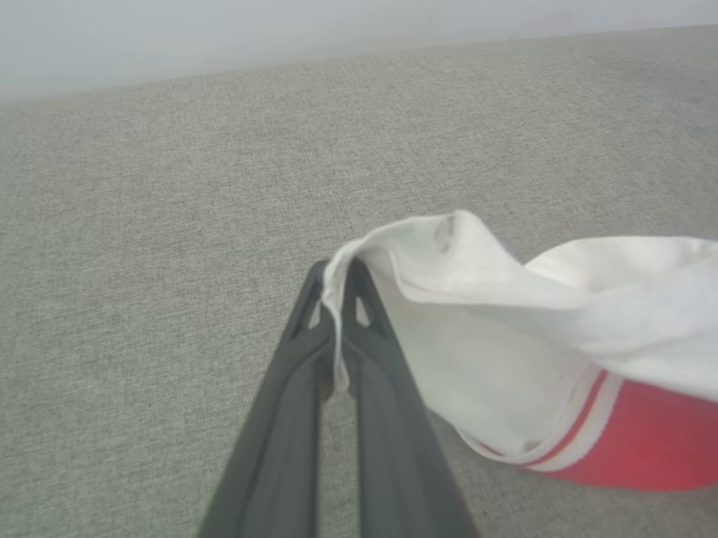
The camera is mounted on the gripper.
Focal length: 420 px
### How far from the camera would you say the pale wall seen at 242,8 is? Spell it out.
Forty-three centimetres.

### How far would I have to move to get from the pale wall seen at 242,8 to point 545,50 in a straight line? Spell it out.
Thirty-one centimetres.

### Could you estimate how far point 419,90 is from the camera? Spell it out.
Thirty centimetres.

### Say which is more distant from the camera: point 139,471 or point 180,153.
Point 180,153.

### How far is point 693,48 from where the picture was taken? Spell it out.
Thirty-seven centimetres.

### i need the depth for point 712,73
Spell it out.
Thirty-four centimetres.

